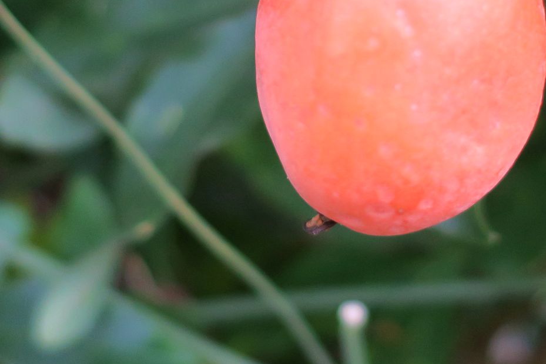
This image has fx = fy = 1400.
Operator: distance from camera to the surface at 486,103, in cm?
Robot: Approximately 19.0 centimeters
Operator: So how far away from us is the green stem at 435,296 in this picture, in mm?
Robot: Approximately 315 millimeters
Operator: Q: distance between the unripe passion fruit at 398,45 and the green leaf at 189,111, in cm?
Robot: Approximately 12.7 centimeters
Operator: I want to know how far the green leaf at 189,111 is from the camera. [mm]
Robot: Approximately 305 millimeters
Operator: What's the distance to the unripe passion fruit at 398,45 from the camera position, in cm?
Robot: Approximately 18.6 centimeters
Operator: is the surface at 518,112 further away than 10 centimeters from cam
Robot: Yes
